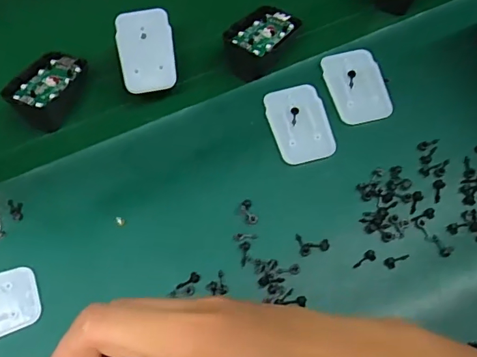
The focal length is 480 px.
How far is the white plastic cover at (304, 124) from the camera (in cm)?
38.8
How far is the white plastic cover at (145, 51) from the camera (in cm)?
40.1
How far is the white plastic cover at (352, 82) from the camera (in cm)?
39.9
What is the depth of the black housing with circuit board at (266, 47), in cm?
41.5
